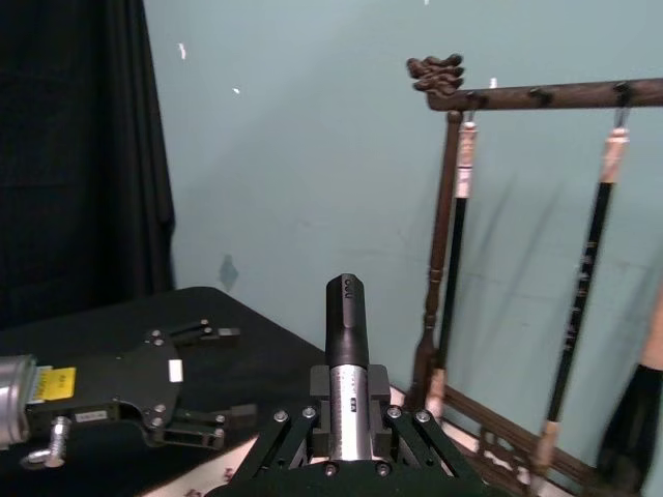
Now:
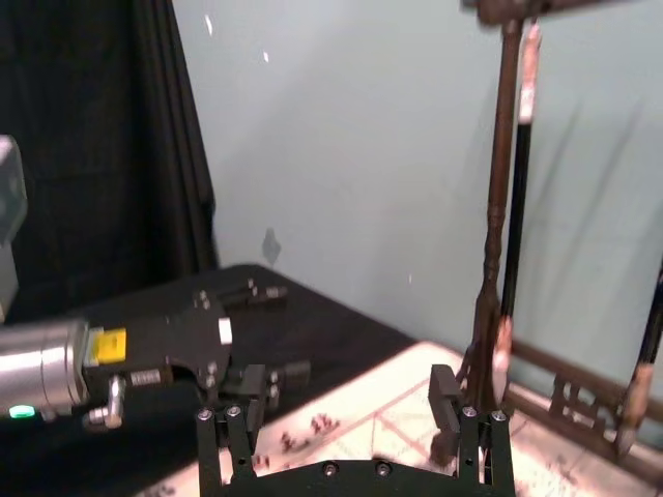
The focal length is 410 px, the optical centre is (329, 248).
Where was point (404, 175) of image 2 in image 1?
[360, 219]
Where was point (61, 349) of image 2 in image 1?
[6, 389]
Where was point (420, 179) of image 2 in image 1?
[374, 225]
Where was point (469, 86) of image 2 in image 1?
[422, 146]
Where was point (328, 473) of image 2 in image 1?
on the gripper
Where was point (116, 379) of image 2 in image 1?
[60, 421]
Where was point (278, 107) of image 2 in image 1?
[245, 139]
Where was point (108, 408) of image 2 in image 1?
[49, 450]
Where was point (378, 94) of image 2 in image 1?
[340, 142]
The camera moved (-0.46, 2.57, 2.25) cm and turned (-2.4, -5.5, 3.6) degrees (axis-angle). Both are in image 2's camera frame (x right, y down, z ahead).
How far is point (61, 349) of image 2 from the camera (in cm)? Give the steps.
Same point in image 1: (6, 389)
Lens distortion: small
With the camera's turn undone = (6, 389) rotated by (2.4, 5.5, -3.6) degrees = (77, 379)
Parallax in y = 379 - 349 = 30 px
Pixels from centre = 379 - 248 = 131 px
Depth = (focal length * move down - pixels from centre * move ahead) / parallax = (410 * 2.57 - 131 * 2.25) / 30 = (1053.7 - 294.75) / 30 = 758.95 / 30 = 25.3 cm
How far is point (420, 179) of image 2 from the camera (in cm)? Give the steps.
Same point in image 1: (374, 225)
Lens distortion: small
With the camera's turn undone = (374, 225) rotated by (2.4, 5.5, -3.6) degrees = (412, 203)
Parallax in y = 203 - 179 = 24 px
Pixels from centre = 203 - 248 = -45 px
Depth = (focal length * move down - pixels from centre * move ahead) / parallax = (410 * 2.57 - (-45) * 2.25) / 24 = (1053.7 - (-101.25)) / 24 = 1154.95 / 24 = 48.1 cm
